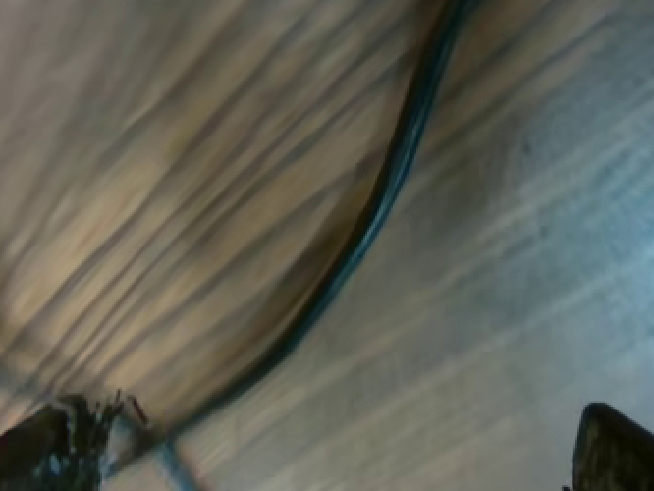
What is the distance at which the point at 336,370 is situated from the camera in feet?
0.509

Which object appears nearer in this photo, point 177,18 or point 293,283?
point 177,18

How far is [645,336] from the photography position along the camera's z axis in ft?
0.441

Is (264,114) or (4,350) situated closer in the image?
(264,114)

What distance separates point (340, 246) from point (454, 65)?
0.046m

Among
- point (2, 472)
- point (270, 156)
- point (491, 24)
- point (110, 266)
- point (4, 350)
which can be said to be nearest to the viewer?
point (2, 472)

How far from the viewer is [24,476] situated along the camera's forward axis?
0.073m

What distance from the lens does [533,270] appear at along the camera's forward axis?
132mm

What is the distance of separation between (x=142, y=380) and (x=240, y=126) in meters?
0.078

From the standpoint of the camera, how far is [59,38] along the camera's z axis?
4.96 inches

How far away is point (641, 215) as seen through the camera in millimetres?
121

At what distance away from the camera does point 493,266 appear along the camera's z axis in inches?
5.24

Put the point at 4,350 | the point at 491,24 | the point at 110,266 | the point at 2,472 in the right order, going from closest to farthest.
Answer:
the point at 2,472 → the point at 491,24 → the point at 110,266 → the point at 4,350

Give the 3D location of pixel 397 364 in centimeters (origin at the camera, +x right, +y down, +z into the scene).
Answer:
(1.7, 2.8, 15.1)

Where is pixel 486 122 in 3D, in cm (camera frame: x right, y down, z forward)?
(3.0, -2.3, 11.8)

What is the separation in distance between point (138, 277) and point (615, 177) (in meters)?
0.107

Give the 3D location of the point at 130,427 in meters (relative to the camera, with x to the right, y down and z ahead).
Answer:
(-0.054, 0.049, 0.180)

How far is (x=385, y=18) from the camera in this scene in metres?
0.112

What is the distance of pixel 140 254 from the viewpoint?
0.149m

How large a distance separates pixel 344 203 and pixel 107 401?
0.092 meters

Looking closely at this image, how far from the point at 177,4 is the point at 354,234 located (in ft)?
0.189

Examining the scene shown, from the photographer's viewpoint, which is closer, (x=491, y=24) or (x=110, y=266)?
(x=491, y=24)

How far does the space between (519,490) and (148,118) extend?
12.7cm
